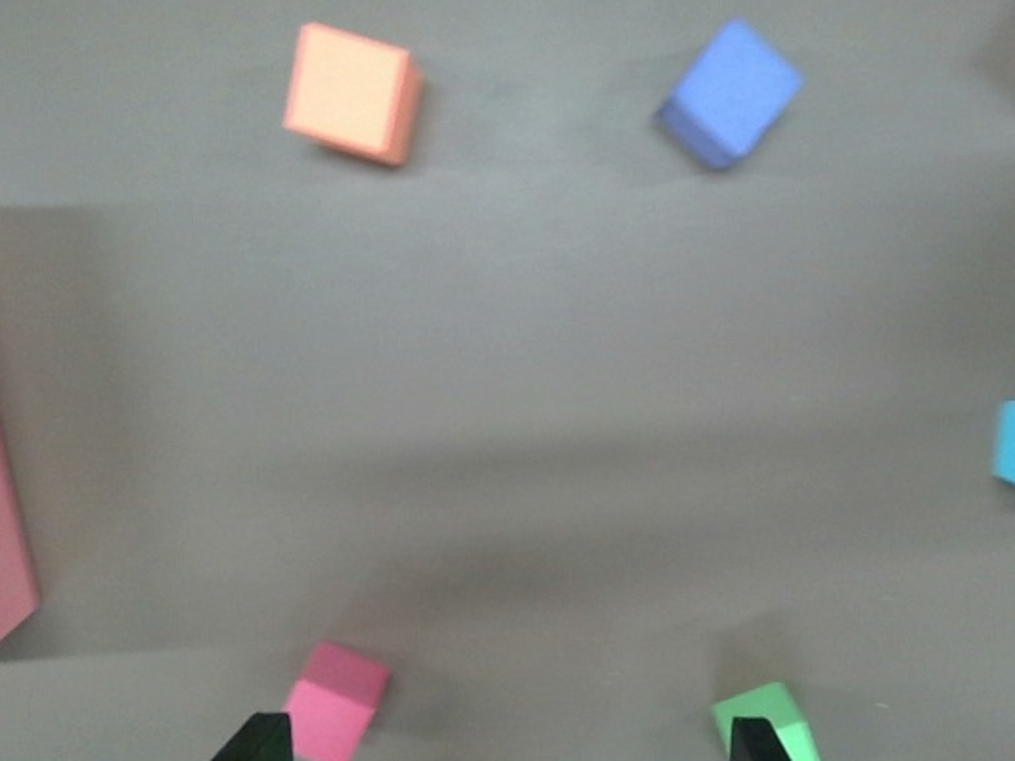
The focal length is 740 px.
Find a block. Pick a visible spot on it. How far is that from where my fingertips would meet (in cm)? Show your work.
Where the fingertips would meet: at (514, 734), depth ≈ 16.4 cm
Block: at (357, 85), depth ≈ 44.3 cm
Forward = object depth − fingertip depth = 44.3 − 16.4 = 27.9 cm
Right of the fingertips ≈ -11.2 cm
Down from the fingertips ≈ -28.3 cm
Straight-line distance = √(forward² + right² + down²) = √(27.9² + (-11.2)² + (-28.3)²) = 41.3 cm
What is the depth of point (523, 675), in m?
0.61
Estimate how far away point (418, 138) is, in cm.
50.8
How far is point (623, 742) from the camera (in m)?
0.63
